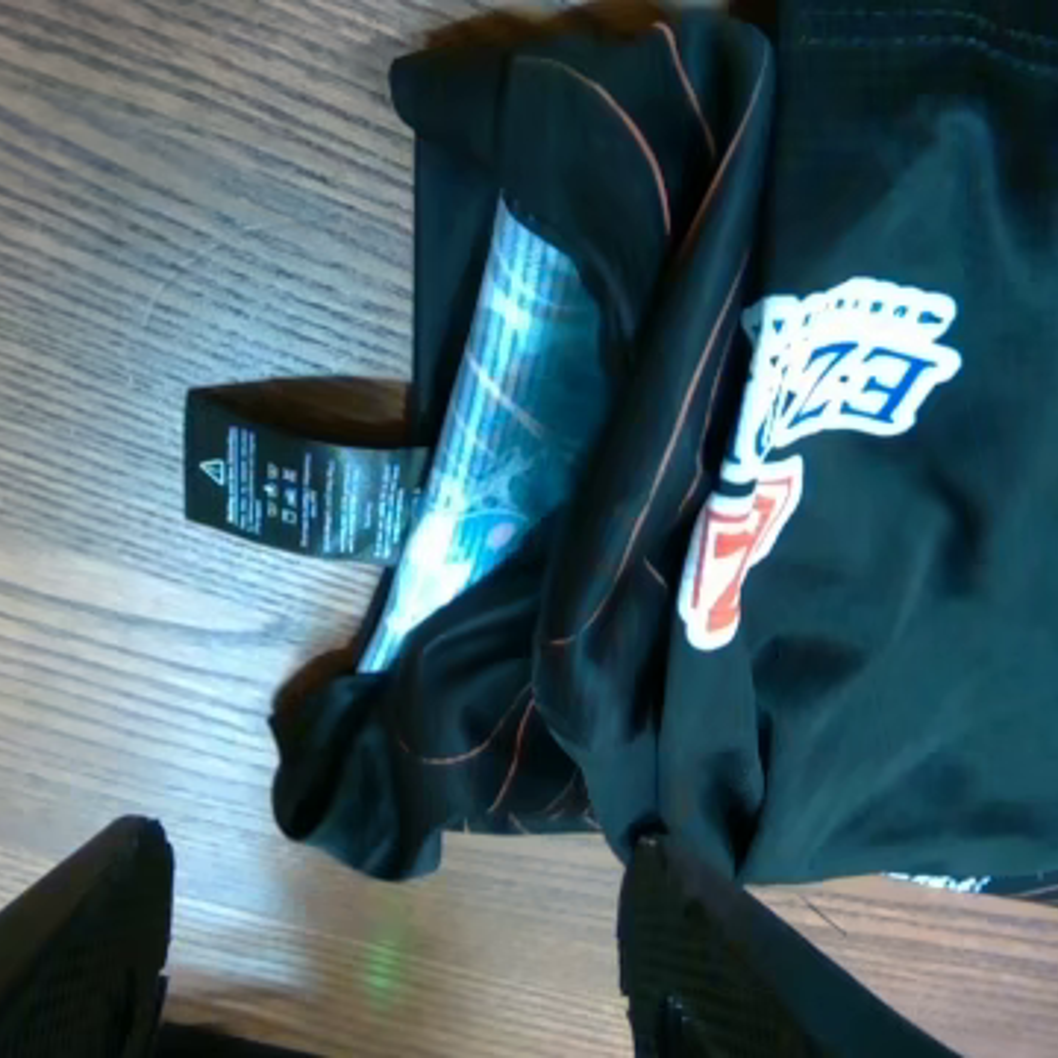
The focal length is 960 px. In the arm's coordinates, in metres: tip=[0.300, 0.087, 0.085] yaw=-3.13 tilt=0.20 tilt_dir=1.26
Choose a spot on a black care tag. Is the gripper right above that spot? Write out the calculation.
Black care tag: pixel (318, 498)
Where the gripper would land: (433, 421)
Gap right in the image ≈ -0.020 m
Gap up in the image ≈ -0.019 m
Image right, in the arm's axes = (cos(yaw), sin(yaw)) = (cos(-3.13), sin(-3.13)) = (-1.000, -0.012)
Image up, in the arm's axes = (-sin(yaw), cos(yaw)) = (0.012, -1.000)
Move = gap right × image right + gap up × image up = -0.020 × (-1.000, -0.012) + (-0.019) × (0.012, -1.000) = (0.020, 0.019) m
Goal = tip + move = (0.300, 0.087) + (0.020, 0.019) = (0.320, 0.106) m
Length of the move = √(0.020² + 0.019²) = 0.028 m
Lined up (within 0.02 m)? 0.028 ≥ 0.02, so no
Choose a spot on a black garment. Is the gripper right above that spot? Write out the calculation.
Black garment: pixel (1018, 686)
Where the gripper would land: (433, 421)
Gap right in the image ≈ 0.113 m
Gap up in the image ≈ -0.046 m
Image right, in the arm's axes = (cos(yaw), sin(yaw)) = (cos(-3.13), sin(-3.13)) = (-1.000, -0.012)
Image up, in the arm's axes = (-sin(yaw), cos(yaw)) = (0.012, -1.000)
Move = gap right × image right + gap up × image up = 0.113 × (-1.000, -0.012) + (-0.046) × (0.012, -1.000) = (-0.114, 0.045) m
Goal = tip + move = (0.300, 0.087) + (-0.114, 0.045) = (0.186, 0.132) m
Length of the move = √((-0.114)² + 0.045²) = 0.123 m
Lined up (within 0.02 m)? 0.123 ≥ 0.02, so no
